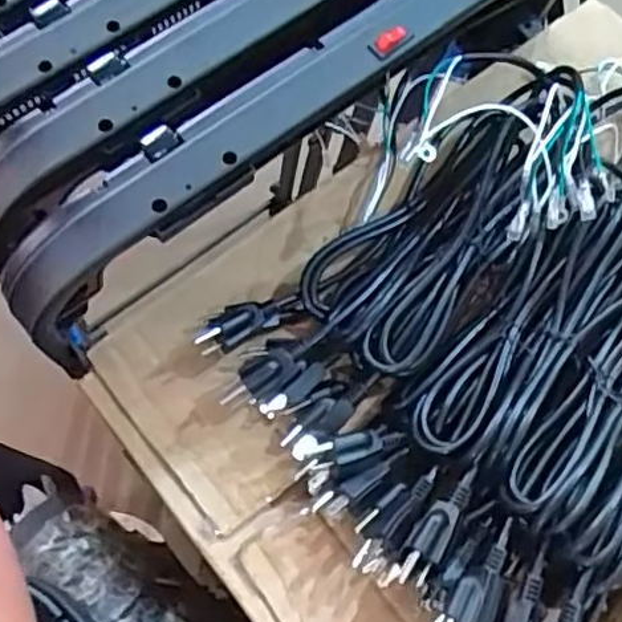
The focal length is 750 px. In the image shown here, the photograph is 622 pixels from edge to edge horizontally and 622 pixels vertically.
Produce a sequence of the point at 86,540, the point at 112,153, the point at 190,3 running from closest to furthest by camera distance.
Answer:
the point at 112,153 → the point at 190,3 → the point at 86,540

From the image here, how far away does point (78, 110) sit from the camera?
0.46 m

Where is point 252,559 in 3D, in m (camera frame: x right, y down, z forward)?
(-0.038, 0.163, 0.502)

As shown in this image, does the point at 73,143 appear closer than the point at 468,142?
Yes

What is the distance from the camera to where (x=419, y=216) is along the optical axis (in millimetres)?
565

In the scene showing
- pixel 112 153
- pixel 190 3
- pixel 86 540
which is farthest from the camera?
pixel 86 540

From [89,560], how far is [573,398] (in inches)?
14.08

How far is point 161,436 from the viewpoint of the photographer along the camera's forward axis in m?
0.53

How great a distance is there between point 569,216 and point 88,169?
1.056 feet

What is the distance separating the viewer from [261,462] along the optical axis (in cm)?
53.4

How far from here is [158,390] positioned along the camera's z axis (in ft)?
1.77

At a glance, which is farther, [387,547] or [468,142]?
[468,142]

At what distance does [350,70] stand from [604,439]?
0.28m

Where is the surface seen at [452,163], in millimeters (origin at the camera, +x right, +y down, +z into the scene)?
(116, -120, 607)

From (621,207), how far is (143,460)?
1.233ft

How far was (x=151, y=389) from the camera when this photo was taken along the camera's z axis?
1.775 ft

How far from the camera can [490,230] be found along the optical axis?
0.54 metres

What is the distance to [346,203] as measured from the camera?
0.59 meters

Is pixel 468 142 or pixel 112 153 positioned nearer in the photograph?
pixel 112 153

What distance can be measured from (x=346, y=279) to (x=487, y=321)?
0.353 feet

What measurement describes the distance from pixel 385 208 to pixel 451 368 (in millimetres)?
140

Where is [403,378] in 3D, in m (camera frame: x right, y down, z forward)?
(0.066, 0.048, 0.536)

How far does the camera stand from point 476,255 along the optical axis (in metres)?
0.53
